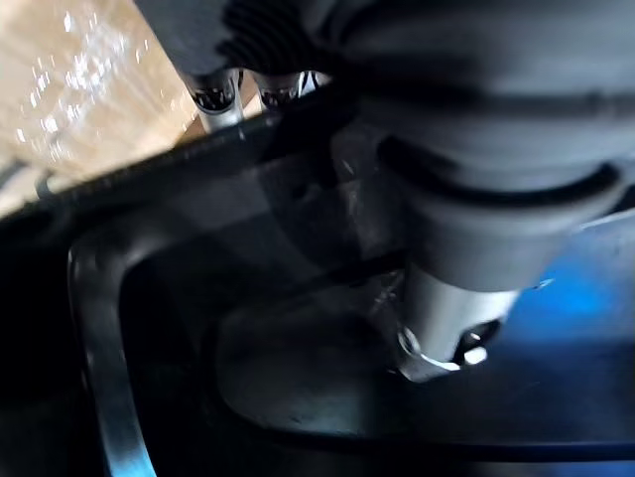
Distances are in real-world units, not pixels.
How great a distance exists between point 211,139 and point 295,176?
0.03 m

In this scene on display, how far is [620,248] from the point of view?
0.12m

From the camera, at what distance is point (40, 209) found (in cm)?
10.1

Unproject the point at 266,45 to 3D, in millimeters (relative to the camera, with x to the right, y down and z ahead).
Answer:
(-15, -50, 74)

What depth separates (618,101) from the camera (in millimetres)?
44

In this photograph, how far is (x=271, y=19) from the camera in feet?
0.22

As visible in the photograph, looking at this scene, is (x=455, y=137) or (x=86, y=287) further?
(x=86, y=287)

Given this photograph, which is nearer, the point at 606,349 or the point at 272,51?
the point at 272,51

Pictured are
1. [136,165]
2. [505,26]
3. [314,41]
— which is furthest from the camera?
[136,165]

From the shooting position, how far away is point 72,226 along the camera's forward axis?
0.11 meters

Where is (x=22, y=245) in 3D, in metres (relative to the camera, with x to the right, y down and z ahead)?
(-0.104, -0.001, 0.102)

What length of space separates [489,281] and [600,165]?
30 mm

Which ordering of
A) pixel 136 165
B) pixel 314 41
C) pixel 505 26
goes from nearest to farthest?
1. pixel 505 26
2. pixel 314 41
3. pixel 136 165

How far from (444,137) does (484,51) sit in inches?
0.50

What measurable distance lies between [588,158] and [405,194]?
0.03 m

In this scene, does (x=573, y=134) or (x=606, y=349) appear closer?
(x=573, y=134)

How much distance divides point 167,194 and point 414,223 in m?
0.10

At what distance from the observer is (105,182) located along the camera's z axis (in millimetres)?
104

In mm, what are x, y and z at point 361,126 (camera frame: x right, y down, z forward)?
(12, -39, 97)

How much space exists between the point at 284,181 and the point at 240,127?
0.02m

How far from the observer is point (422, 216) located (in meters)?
0.06

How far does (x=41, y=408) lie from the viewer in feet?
0.35

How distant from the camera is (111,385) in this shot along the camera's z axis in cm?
12.0
